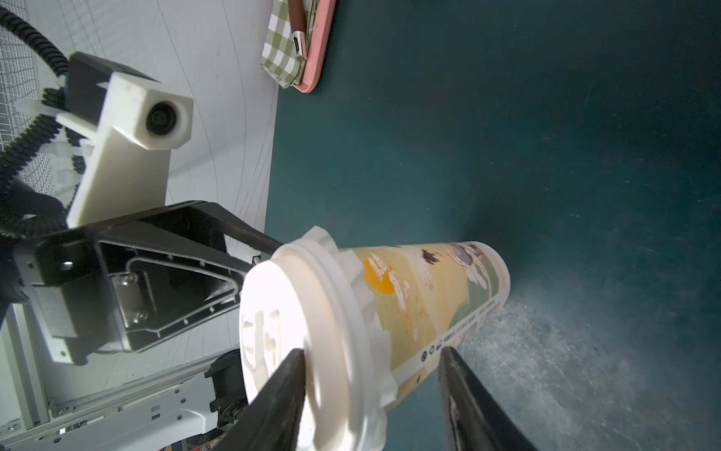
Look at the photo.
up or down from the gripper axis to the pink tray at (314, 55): up
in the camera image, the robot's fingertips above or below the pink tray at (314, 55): below
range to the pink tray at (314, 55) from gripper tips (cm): 42.7
